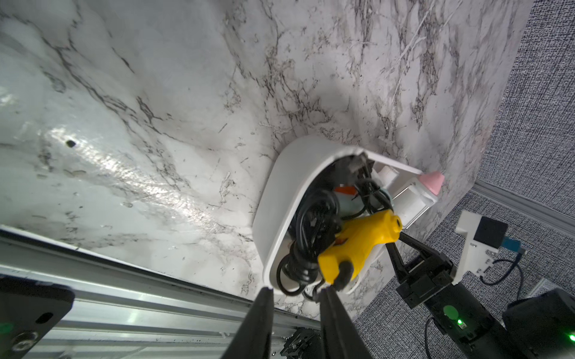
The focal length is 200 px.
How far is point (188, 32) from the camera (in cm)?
12.7
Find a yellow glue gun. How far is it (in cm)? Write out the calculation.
Pixel: (374, 229)
Edges: (322, 274), (393, 212)
Size in pixels = √((393 - 322)² + (274 - 212)²) = 94 px
Physical size ≈ 8.5 cm
Distance = focal length · physical size / size in pixels = 200 · 8.5 / 94 = 18.1 cm
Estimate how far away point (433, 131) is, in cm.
37.4
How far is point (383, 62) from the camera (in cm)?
22.8
